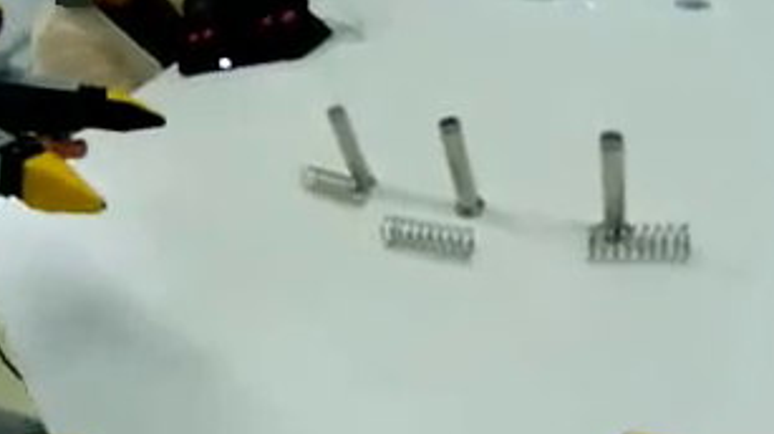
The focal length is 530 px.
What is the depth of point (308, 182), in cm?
37.3
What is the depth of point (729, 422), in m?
0.148
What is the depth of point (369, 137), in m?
0.398
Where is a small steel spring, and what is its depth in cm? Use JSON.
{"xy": [439, 240], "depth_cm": 27.7}
